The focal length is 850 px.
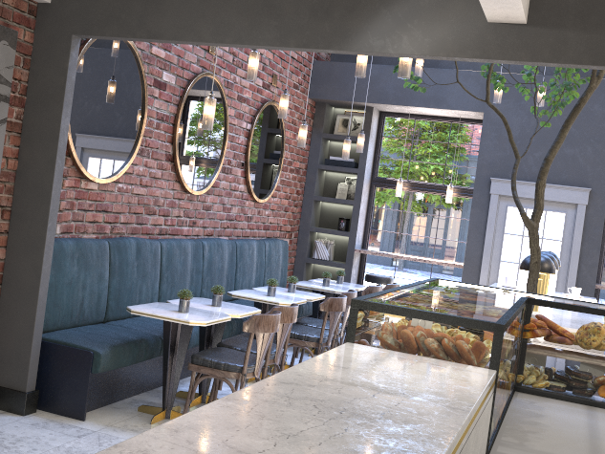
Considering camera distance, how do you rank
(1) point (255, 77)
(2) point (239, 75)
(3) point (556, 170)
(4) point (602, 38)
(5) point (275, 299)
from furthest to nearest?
(3) point (556, 170)
(2) point (239, 75)
(5) point (275, 299)
(1) point (255, 77)
(4) point (602, 38)

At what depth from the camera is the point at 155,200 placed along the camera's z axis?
7.44m

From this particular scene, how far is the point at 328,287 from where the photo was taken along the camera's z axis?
924cm

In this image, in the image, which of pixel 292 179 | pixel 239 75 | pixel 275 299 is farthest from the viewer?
pixel 292 179

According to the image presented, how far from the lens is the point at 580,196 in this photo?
10.1m

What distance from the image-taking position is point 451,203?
11.1m

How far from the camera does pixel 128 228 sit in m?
7.06

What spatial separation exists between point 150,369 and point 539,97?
5178mm

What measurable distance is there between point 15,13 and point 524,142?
22.2ft

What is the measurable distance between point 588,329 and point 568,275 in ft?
20.8

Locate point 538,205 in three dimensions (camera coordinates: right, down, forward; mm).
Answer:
(1544, -140, 5688)

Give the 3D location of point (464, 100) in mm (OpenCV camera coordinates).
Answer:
(1986, -1551, 10531)

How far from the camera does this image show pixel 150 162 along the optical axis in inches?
286

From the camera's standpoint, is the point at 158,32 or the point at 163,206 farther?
the point at 163,206

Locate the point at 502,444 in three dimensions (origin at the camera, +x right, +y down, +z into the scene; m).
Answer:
(0.70, 0.77, 3.07)

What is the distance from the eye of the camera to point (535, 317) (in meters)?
4.12

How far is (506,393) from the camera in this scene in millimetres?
3499

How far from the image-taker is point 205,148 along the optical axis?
8254 mm

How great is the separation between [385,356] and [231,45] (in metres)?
2.85

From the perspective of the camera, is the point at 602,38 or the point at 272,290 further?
the point at 272,290

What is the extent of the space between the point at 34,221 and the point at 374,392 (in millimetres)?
3822

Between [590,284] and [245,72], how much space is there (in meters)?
4.69
